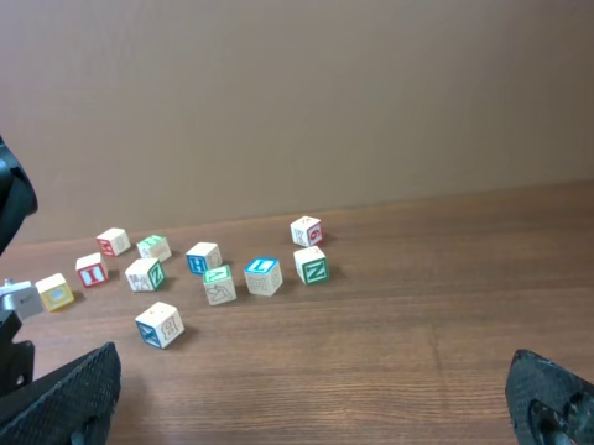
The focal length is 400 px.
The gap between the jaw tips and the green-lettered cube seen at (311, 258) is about 36 cm.
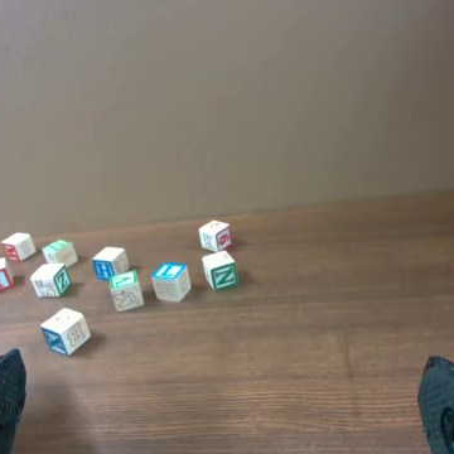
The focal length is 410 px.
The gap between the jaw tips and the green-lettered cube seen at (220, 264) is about 36 cm.
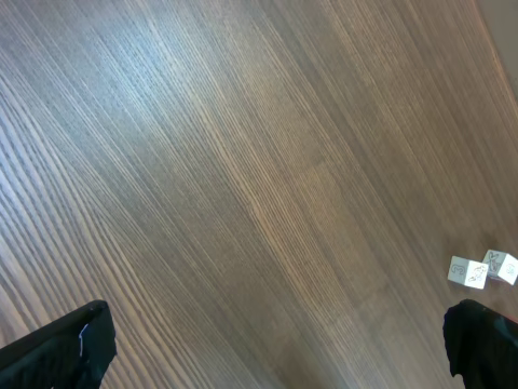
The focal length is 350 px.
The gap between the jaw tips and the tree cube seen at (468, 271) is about 38 cm.
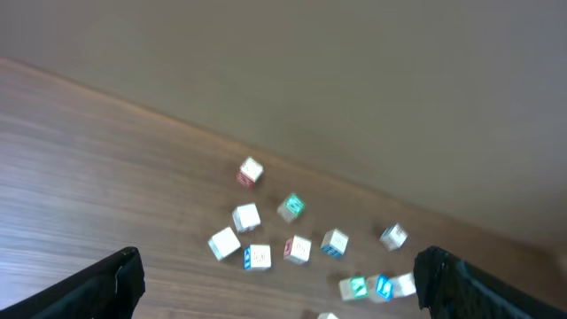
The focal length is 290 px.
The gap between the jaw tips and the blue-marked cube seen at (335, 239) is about 40 cm.
